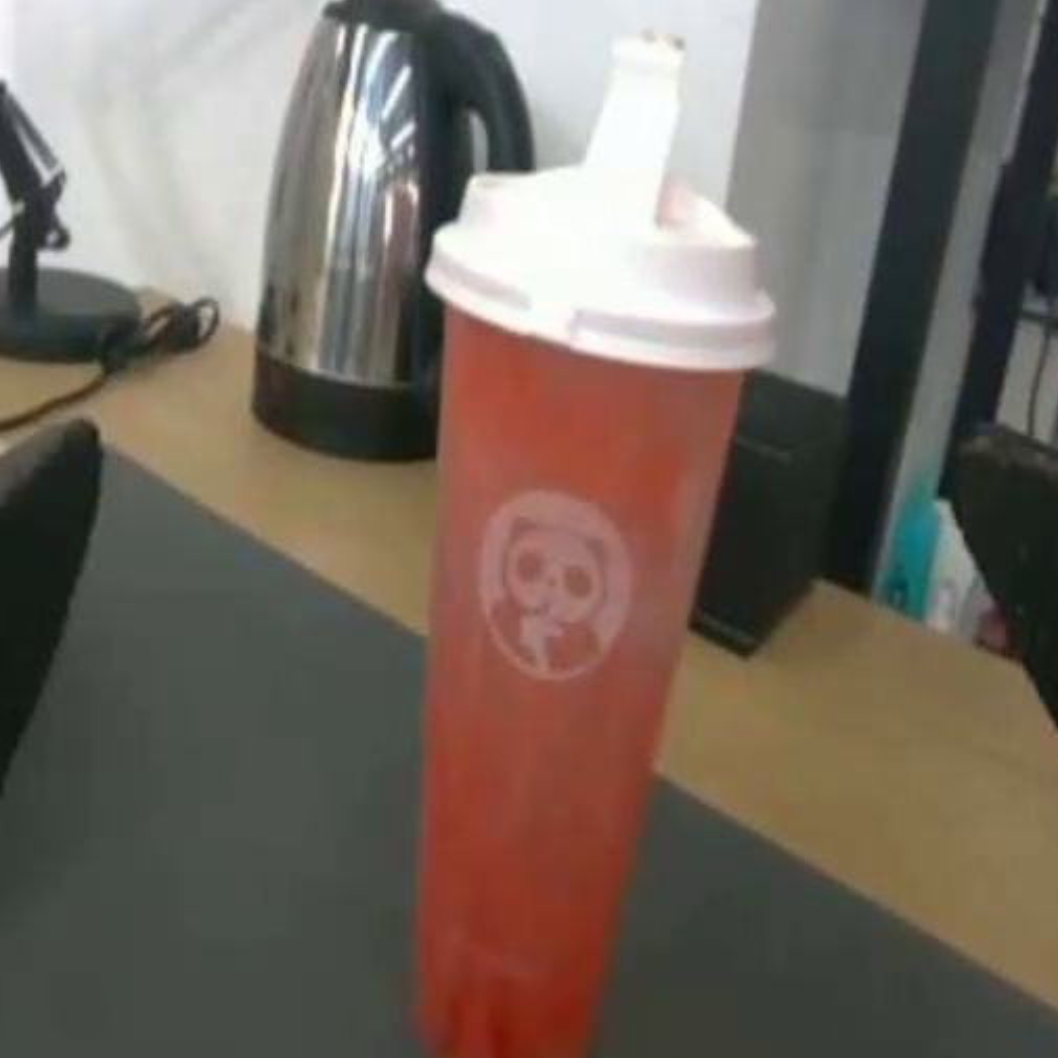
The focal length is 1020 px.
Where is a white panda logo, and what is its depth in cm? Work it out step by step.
Position in the image: (552, 560)
Opposite edges: (480, 585), (631, 585)
Size in the image = 631 - 480 = 151 px
Physical size ≈ 3.7 cm
Distance from the camera = focal length · physical size / size in the image = 1020 · 3.7 / 151 = 25.0 cm
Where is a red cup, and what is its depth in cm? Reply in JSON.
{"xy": [579, 466], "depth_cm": 23.8}
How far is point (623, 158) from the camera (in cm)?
26.3
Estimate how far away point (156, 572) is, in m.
0.518
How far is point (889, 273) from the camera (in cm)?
73.6
